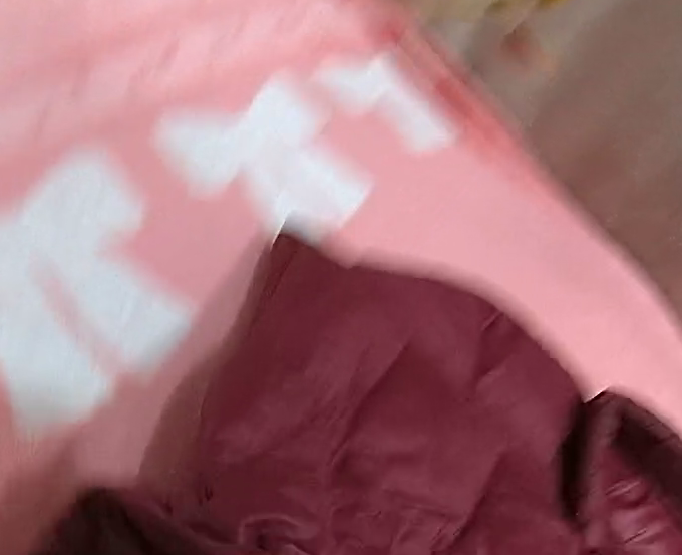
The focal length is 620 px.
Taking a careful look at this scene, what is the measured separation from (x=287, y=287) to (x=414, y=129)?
205mm

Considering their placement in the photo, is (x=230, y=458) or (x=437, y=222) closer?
(x=230, y=458)

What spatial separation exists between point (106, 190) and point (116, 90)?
0.223 feet

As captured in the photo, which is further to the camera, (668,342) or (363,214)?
(668,342)

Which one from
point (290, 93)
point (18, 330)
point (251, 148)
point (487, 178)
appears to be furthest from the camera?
point (487, 178)

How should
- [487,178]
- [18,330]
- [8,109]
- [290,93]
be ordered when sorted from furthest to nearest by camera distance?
[487,178]
[290,93]
[8,109]
[18,330]

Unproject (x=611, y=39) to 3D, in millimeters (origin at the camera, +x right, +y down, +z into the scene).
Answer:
(191, -178, 389)

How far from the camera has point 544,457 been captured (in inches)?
10.80

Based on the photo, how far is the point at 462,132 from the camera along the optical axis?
1.467 feet

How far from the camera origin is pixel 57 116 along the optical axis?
9.51 inches

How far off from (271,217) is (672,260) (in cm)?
34.2

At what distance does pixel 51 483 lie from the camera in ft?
0.505

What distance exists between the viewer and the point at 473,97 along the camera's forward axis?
47.1 centimetres

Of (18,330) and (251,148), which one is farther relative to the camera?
(251,148)

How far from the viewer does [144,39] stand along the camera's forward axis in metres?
0.291

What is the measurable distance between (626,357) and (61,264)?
35.7 centimetres

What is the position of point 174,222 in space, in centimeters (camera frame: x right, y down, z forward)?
(-6.7, -2.4, 24.6)

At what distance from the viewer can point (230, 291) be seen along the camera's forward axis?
0.803 ft

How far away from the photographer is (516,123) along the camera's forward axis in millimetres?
473

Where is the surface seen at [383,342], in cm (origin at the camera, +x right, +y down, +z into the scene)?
(1.7, 2.6, 24.7)

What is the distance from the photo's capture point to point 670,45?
14.31 inches

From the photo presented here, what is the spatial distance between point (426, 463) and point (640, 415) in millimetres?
146

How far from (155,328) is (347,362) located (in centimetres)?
7.1
